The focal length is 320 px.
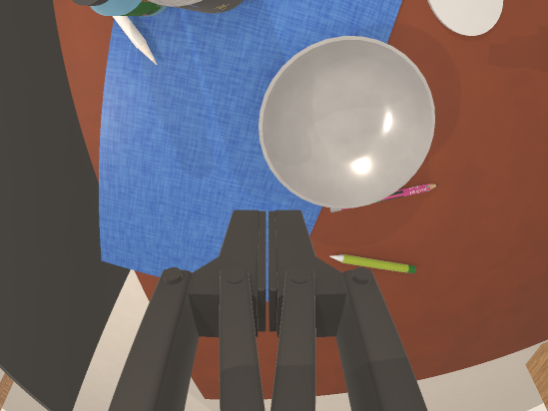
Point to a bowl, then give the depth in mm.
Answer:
[346, 122], 291 mm

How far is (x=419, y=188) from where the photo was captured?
32.9 centimetres

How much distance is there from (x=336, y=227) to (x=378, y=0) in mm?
245

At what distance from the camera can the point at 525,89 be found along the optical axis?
270 mm

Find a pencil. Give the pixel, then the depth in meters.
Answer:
(401,194), 0.331 meters

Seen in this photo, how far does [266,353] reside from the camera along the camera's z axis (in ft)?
1.639

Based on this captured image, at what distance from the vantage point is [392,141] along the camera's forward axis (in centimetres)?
28.7

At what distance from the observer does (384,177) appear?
290mm

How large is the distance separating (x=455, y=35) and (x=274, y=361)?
0.540 m

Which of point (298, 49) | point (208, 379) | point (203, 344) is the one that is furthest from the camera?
point (208, 379)

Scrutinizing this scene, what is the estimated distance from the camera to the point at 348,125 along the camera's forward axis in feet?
0.961

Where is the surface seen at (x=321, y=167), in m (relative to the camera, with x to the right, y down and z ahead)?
(0.046, -0.037, 0.304)

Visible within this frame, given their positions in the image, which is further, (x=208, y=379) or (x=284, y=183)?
(x=208, y=379)

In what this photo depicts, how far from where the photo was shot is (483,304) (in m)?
0.457

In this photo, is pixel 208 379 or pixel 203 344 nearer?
pixel 203 344

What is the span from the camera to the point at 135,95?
10.91 inches

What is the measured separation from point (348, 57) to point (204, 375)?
1.885 ft

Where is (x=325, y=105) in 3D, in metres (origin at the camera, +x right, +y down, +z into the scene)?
(0.048, -0.092, 0.283)

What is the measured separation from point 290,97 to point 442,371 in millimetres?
659

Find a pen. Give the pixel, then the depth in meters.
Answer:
[134,36], 0.238 meters
